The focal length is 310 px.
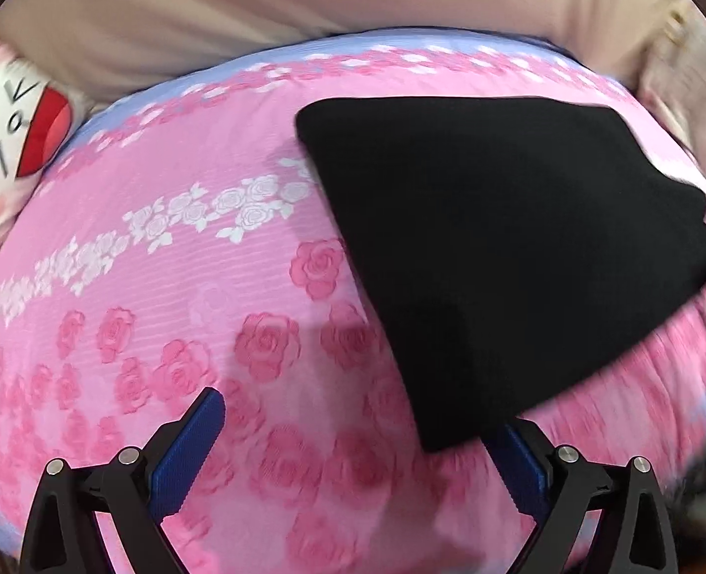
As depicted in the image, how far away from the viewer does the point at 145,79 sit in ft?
1.245

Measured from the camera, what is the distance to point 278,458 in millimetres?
116

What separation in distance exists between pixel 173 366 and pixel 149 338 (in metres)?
0.027

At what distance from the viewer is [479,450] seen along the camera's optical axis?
0.113m

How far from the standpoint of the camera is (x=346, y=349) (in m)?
0.142

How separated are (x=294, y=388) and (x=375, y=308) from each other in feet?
0.179

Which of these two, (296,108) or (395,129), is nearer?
(395,129)

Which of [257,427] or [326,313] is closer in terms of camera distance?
[257,427]

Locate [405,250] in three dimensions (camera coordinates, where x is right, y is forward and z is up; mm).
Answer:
(27, 157, 19)

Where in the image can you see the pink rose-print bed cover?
[207, 279]

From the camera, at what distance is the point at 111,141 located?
1.033ft

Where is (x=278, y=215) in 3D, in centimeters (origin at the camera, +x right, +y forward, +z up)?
(-4.8, 19.0, 4.7)

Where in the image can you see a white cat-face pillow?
(4, 140)

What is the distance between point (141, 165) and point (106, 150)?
152 millimetres

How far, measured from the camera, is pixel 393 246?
0.159 meters

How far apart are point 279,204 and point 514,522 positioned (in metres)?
0.225

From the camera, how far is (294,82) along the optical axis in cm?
31.6

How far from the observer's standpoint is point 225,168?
224 millimetres

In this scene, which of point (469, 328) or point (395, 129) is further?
point (395, 129)

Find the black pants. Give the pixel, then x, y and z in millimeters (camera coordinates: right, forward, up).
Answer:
(510, 249), at (85, 149, 21)
